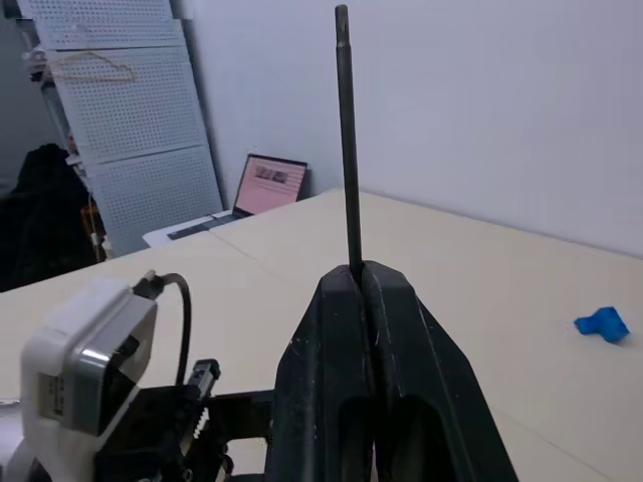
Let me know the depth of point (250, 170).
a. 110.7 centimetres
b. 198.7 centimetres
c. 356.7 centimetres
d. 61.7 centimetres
a.
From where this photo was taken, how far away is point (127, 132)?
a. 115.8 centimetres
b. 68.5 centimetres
a.
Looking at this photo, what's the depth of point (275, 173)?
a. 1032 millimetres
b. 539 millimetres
a.
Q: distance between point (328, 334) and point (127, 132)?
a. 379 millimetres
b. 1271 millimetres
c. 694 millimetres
b.
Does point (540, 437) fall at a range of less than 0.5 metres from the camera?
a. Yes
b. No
a.
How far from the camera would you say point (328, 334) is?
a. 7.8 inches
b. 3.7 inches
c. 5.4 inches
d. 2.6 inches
d.
